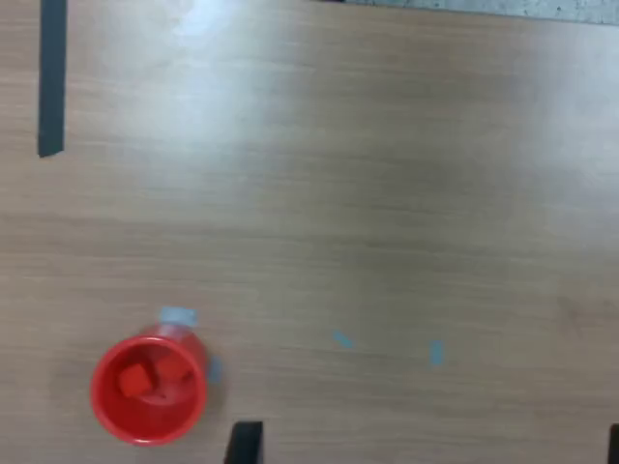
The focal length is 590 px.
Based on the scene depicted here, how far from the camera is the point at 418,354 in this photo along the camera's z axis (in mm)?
580

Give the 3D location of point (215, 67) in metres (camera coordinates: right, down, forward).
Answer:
(-0.085, -0.152, 0.539)

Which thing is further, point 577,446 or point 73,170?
point 577,446

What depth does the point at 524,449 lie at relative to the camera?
0.596 m

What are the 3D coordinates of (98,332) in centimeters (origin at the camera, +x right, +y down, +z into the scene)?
(-19.9, 9.3, 56.3)

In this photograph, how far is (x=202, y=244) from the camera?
21.95 inches

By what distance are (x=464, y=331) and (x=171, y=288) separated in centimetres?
28.6

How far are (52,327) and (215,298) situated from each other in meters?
0.153

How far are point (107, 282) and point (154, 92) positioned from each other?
18.2cm

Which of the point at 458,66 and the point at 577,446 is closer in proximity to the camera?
the point at 458,66

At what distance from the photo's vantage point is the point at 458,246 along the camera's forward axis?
1.866 ft

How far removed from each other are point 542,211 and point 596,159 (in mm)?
70

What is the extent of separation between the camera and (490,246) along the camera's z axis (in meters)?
0.570

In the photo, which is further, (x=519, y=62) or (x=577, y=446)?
(x=577, y=446)

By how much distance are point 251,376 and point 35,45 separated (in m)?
0.361

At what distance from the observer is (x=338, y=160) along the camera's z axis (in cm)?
55.4

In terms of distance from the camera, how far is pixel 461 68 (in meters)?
0.549

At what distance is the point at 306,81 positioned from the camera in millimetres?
544

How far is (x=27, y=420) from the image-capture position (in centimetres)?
57.0

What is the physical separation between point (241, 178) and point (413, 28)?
209mm

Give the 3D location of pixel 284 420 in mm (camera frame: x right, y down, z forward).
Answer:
(-23, 184, 582)
